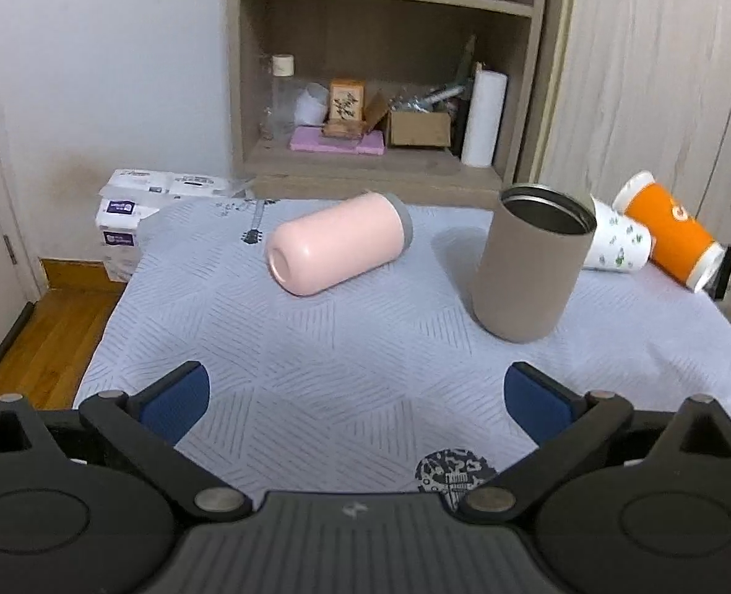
The spot at (220, 303) nearer to the lens than the orange cup?
Yes.

Give me the depth of the cloth-covered table at pixel (346, 358). Use cm.
31.7 cm.

In this picture, how far from the camera is the spot at (180, 420)? Use cm.
11.7 cm.

Give the depth of the spot at (296, 130) relative to the camera. Use cm.
85.0 cm.

Where in the image can you see the taupe metal-lined cup?
(528, 263)

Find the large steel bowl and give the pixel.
Not found.

How far away from the viewer does the pink cup sit? Use cm.
35.1 cm.

